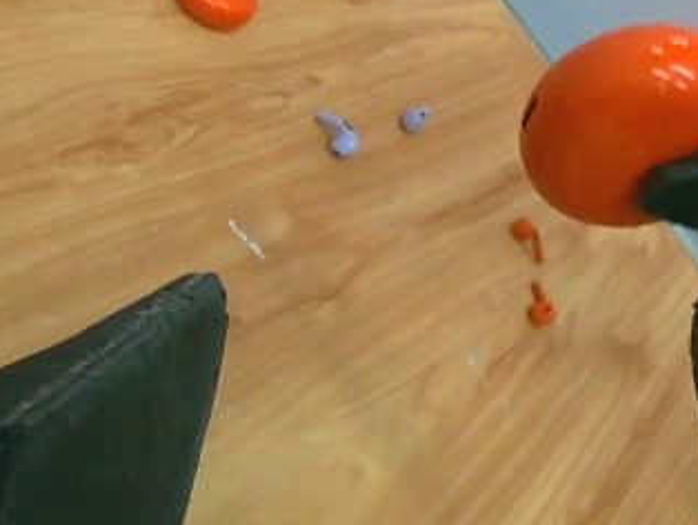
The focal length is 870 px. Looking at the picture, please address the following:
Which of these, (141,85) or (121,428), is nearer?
(121,428)

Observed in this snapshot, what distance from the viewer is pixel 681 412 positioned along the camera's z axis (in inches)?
22.65

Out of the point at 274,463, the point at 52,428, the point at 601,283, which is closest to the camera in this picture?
the point at 52,428

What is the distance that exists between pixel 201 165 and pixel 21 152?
0.286ft

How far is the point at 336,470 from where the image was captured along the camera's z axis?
0.408 metres

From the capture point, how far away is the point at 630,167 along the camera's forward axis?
163 mm

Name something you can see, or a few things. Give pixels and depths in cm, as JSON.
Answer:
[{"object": "case", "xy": [632, 125], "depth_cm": 15.6}]

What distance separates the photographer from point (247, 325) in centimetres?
42.0

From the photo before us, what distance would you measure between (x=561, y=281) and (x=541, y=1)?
1.145ft

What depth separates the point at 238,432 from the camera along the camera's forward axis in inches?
15.36

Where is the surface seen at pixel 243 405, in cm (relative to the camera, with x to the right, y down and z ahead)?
(-4.5, 6.3, 39.8)

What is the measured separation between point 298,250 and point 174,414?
329mm

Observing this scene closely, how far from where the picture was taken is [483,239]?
0.550 meters

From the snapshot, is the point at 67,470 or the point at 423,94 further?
the point at 423,94

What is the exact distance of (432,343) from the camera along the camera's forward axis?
1.574 ft

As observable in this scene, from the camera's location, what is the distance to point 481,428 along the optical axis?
47.1cm

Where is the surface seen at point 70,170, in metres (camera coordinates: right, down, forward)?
(-0.125, -0.042, 0.407)

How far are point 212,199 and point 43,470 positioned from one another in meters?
0.356
